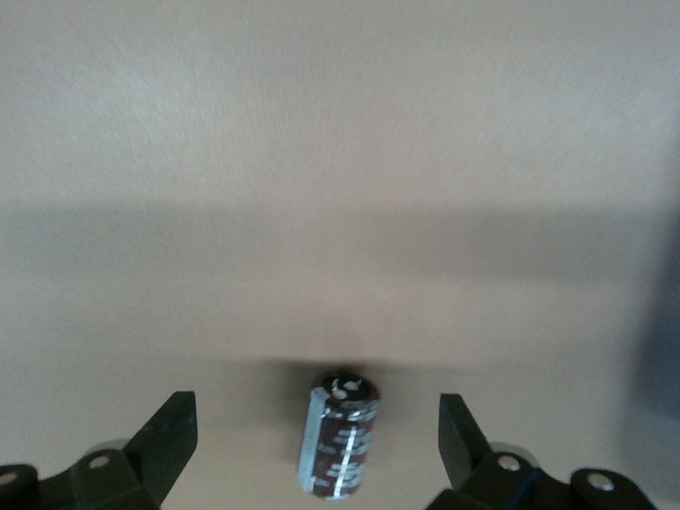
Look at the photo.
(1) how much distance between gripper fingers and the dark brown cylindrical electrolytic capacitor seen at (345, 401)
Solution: Looks like 13 millimetres.
